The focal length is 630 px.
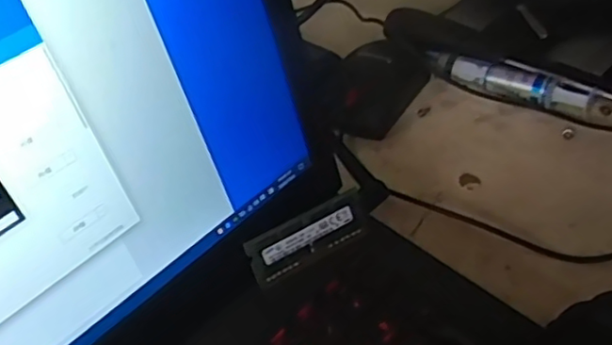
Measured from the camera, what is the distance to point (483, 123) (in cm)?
43.5

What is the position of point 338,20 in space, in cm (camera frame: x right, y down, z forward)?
(2.8, -12.9, 53.3)

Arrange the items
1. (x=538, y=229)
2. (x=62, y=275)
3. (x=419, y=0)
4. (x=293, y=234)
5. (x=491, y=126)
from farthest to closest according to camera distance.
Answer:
(x=419, y=0) > (x=491, y=126) > (x=538, y=229) > (x=293, y=234) > (x=62, y=275)

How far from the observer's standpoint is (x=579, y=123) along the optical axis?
40.6cm

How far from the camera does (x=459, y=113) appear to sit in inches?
17.66

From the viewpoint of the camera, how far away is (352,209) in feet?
1.085

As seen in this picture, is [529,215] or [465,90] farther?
[465,90]

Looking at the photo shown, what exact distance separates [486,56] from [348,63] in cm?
10.0

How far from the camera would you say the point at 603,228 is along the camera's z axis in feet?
1.196

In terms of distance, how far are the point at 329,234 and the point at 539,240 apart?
125mm

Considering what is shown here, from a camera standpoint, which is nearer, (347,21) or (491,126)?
(491,126)

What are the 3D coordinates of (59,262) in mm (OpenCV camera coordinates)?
(-98, 36, 250)

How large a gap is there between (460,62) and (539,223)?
142mm

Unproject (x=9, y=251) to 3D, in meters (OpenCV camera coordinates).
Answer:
(-0.110, 0.029, 0.234)

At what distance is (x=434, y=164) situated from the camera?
16.25 inches

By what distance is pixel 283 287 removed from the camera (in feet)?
1.044

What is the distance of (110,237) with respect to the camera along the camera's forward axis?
26.2 centimetres

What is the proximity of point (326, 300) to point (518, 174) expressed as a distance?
16.0 centimetres

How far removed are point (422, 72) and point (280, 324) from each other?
0.237 meters

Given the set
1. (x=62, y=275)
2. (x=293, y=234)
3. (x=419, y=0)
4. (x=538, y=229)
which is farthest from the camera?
(x=419, y=0)

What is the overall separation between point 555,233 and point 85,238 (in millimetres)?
257

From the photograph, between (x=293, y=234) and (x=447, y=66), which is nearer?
(x=293, y=234)

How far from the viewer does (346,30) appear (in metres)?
0.526
